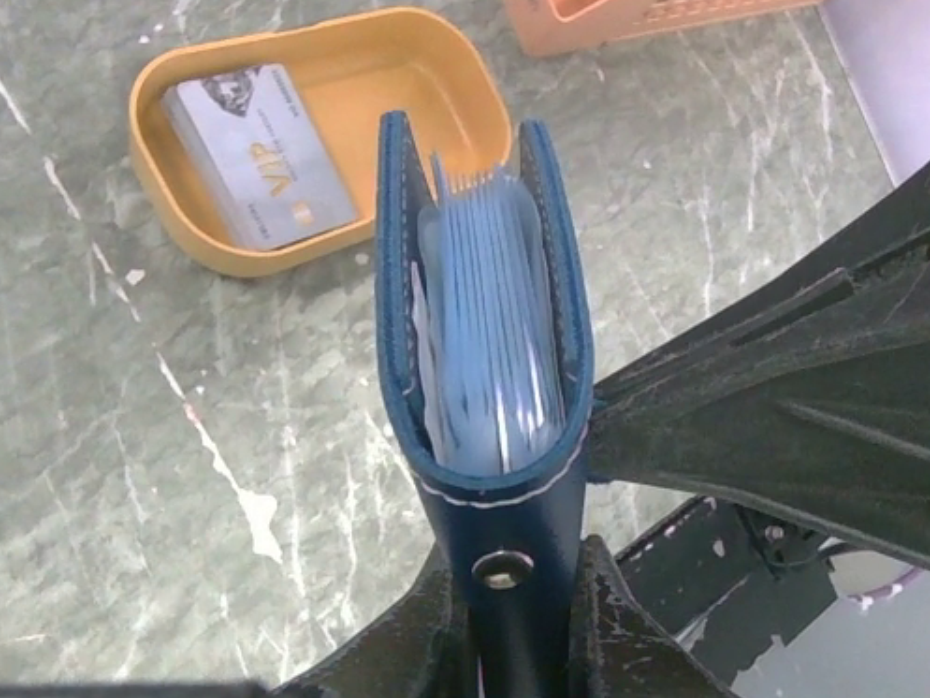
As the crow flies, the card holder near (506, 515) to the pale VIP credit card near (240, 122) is 37.7 centimetres.
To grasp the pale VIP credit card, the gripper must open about 6.0 centimetres.
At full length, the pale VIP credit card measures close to 8.5 centimetres.
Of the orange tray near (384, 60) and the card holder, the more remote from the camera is the orange tray.
